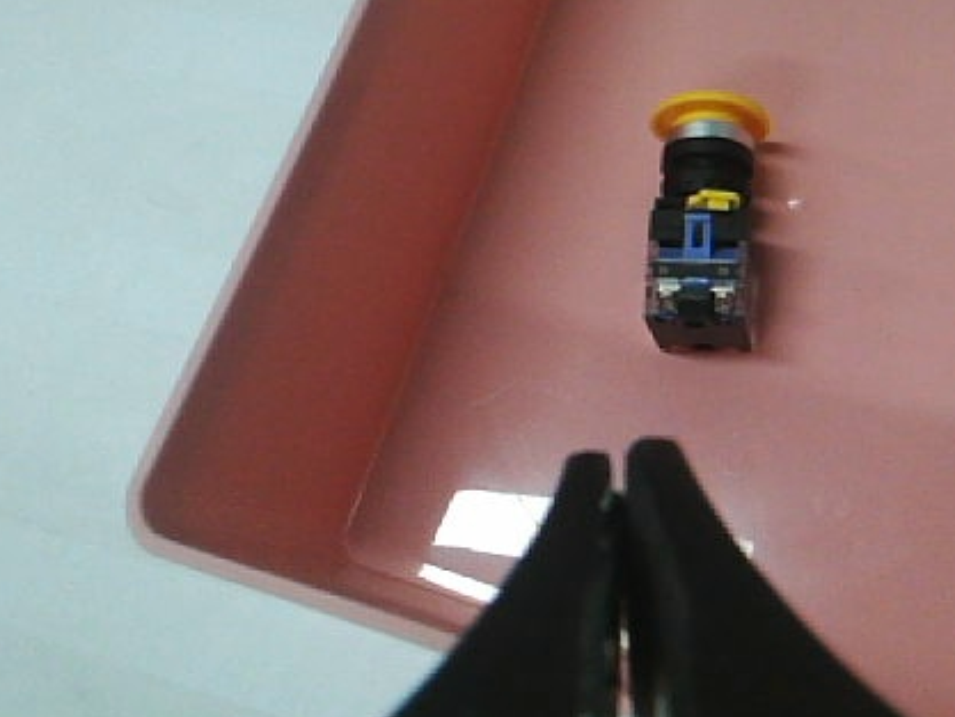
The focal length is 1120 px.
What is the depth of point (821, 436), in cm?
33.4
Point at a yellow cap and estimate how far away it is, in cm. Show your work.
Position in the image: (681, 108)
Edge pixels: (653, 113), (768, 116)
Size in pixels = sqrt((768 - 653)**2 + (116 - 113)**2) = 115 px
True size ~ 3.6 cm
Distance from the camera = focal length * true size / size in pixels = 1120 * 3.6 / 115 = 35.1 cm
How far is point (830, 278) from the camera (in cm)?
35.4
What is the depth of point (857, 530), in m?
0.320
